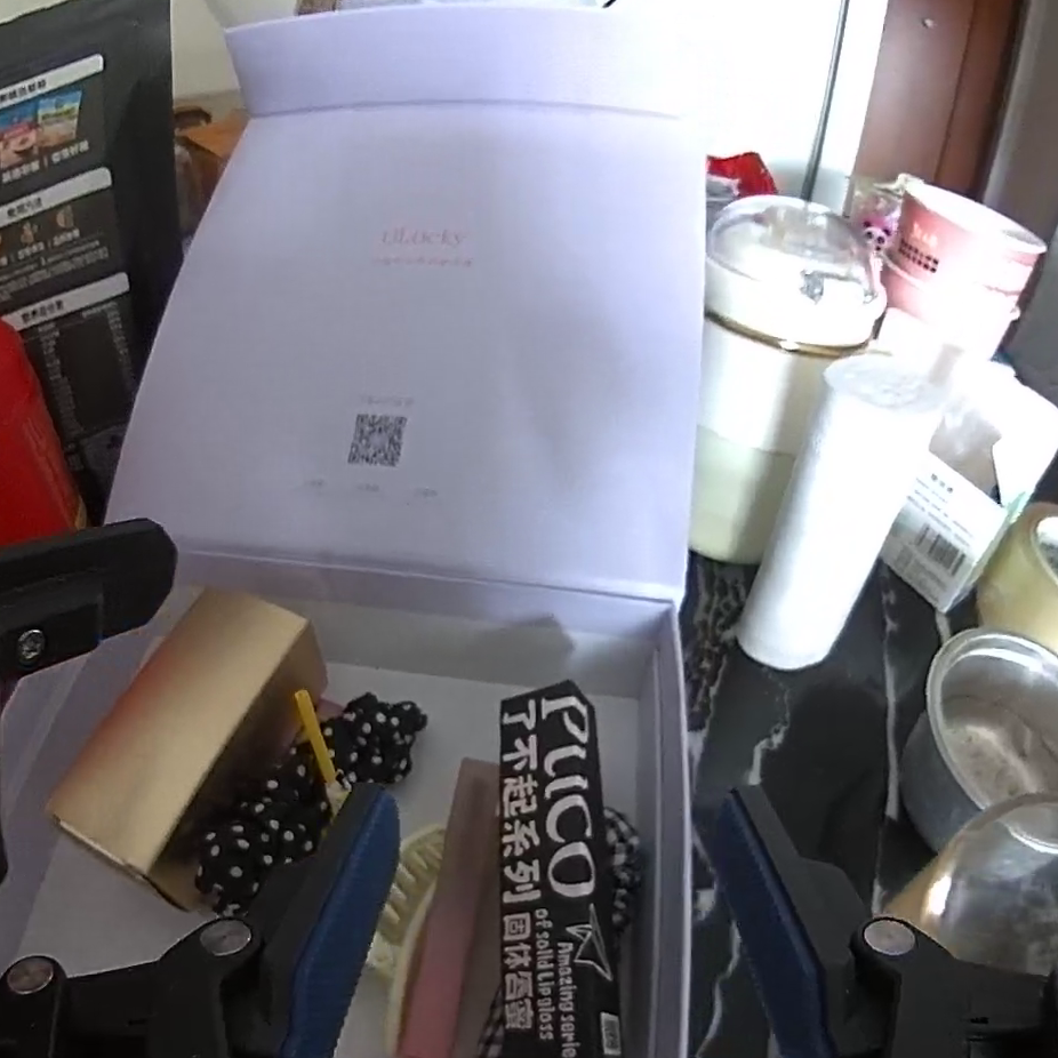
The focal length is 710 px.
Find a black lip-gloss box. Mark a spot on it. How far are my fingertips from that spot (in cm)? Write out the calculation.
Where the fingertips would meet: at (562, 806), depth ≈ 12.9 cm
Black lip-gloss box: at (562, 1025), depth ≈ 15.1 cm
Ahead = object depth - fingertip depth = 15.1 - 12.9 = 2.2 cm
Right of the fingertips ≈ 0.0 cm
Down from the fingertips ≈ 6.4 cm
Distance = √(ahead² + right² + down²) = √(2.2² + 0.0² + 6.4²) = 6.8 cm
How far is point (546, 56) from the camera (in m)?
0.237
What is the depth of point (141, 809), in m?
0.169
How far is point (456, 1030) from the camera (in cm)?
18.3
